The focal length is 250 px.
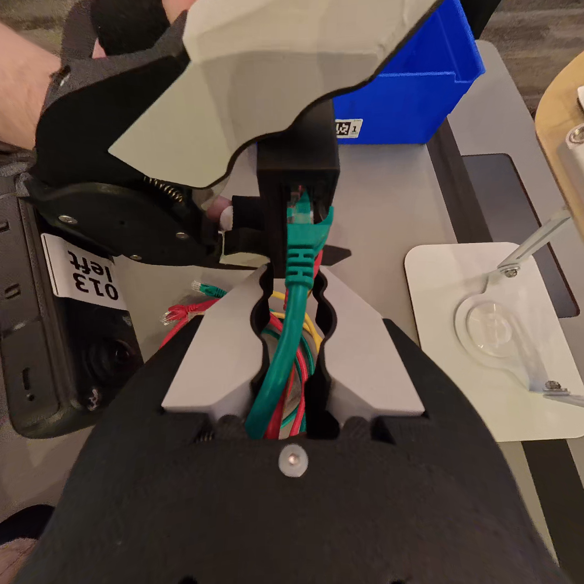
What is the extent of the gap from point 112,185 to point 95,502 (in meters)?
0.09

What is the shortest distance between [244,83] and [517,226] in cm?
42.6

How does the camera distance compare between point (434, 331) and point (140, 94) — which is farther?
point (434, 331)

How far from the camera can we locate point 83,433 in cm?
25.5

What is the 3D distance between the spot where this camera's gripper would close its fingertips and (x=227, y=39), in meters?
0.11

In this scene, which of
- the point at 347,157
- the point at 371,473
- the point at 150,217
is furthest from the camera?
the point at 347,157

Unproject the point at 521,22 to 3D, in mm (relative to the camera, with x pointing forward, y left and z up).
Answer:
(1644, -1540, 1807)

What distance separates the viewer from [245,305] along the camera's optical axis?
100 millimetres

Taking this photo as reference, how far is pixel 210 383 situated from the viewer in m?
0.07

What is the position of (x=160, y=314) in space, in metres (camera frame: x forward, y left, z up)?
(0.295, 0.158, -0.028)

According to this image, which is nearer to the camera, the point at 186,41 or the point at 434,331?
the point at 186,41

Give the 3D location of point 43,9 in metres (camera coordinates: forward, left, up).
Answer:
(1.701, 1.728, 1.958)

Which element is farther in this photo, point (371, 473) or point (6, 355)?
point (6, 355)

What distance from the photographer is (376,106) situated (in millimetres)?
314

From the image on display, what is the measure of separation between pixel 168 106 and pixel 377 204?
331 mm

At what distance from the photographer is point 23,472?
0.24 m

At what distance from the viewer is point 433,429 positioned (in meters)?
0.06

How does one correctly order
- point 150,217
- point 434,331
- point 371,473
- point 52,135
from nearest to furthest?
point 371,473 < point 52,135 < point 150,217 < point 434,331

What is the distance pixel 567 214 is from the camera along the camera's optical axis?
0.19m

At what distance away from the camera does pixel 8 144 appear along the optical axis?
6.28 inches

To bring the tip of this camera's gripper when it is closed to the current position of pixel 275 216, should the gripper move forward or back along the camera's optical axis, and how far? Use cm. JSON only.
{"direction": "back", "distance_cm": 6.5}

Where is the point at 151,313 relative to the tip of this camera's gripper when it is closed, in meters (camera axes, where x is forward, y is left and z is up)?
(0.143, 0.171, -0.040)

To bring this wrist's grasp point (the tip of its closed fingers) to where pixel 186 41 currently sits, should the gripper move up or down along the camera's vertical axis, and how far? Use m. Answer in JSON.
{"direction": "up", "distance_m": 0.038}

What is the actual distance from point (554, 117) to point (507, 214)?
7.96 inches

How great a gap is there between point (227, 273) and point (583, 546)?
0.45 m

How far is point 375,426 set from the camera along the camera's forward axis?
0.06 m

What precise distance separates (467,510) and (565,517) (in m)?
0.35
